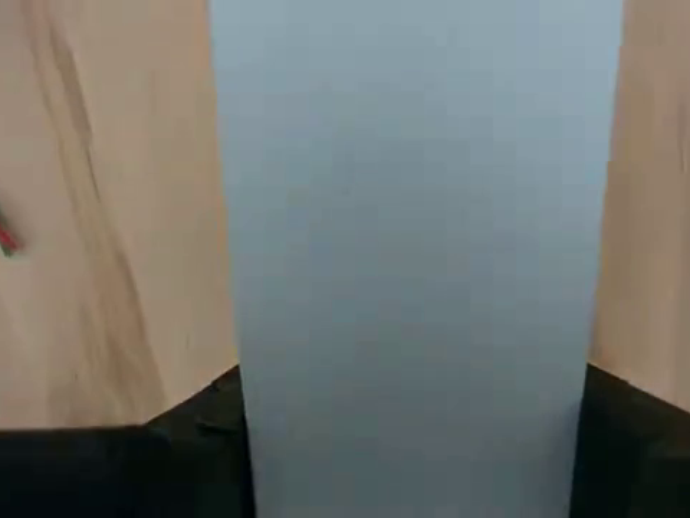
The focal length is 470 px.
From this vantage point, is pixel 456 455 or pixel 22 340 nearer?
pixel 456 455

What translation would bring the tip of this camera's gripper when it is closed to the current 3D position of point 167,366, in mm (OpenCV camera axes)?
(-75, 18, 53)

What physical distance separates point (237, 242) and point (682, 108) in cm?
14.2

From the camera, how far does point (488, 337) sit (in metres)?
0.06

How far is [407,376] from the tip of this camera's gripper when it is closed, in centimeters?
4.5

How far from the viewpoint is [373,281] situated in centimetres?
6.1

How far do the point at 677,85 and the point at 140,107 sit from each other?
158mm

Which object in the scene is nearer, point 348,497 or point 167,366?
point 348,497

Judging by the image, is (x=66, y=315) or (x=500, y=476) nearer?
(x=500, y=476)

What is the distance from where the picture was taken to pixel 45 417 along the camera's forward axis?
0.17 m

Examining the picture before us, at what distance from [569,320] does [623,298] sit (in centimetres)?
10.7

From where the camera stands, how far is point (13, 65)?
13.7 centimetres

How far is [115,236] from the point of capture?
15.0cm

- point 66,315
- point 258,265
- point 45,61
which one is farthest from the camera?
point 66,315

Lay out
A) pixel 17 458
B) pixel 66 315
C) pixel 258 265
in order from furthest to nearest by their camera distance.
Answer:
pixel 66 315
pixel 258 265
pixel 17 458

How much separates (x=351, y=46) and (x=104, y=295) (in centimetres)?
13.3

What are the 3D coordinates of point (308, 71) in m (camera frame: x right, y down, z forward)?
(-0.004, -0.022, 0.056)

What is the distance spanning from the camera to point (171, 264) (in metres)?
0.15

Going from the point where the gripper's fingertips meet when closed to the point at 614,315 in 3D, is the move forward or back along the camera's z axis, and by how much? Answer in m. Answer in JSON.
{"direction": "forward", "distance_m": 0.043}

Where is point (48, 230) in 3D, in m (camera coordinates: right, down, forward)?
(-0.094, -0.009, 0.150)

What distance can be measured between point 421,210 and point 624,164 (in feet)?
0.37

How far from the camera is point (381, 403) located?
0.215 ft

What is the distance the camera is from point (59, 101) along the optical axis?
0.458 feet

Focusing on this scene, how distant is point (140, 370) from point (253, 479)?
0.368 feet

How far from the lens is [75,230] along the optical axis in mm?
150

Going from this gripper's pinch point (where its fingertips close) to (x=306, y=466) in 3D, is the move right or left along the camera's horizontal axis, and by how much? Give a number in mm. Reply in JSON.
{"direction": "left", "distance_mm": 19}

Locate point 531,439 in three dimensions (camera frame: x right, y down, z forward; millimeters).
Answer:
(27, 26, 67)
